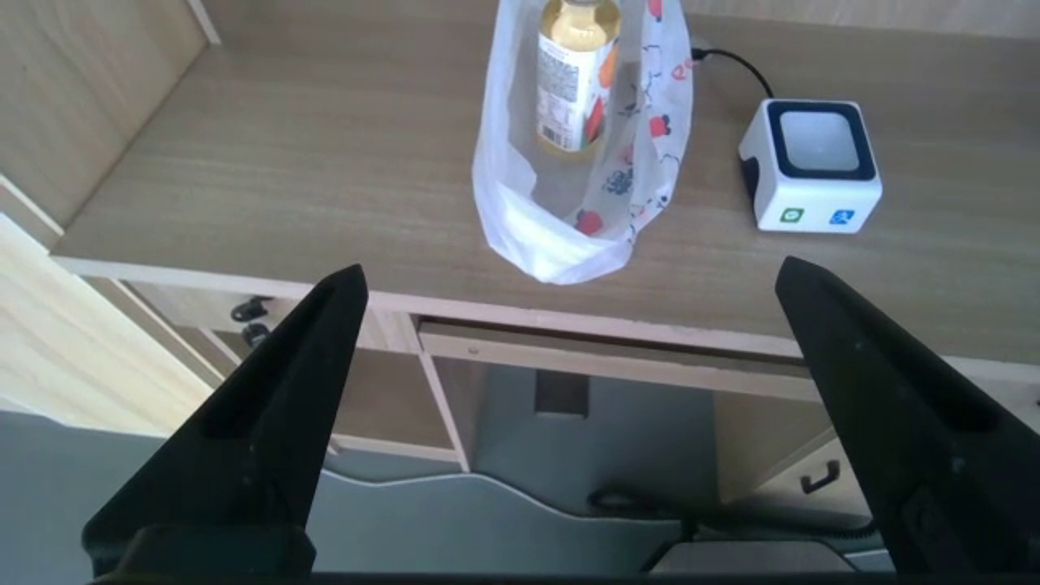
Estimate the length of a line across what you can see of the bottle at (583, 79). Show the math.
Physical size ≈ 6.9 cm
Opposite edges: (539, 78), (613, 80)
Size in the image = √((613 − 539)² + (80 − 78)²) = 74 px
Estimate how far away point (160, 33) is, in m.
0.580
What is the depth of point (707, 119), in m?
0.593
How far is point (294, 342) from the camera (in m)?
0.101
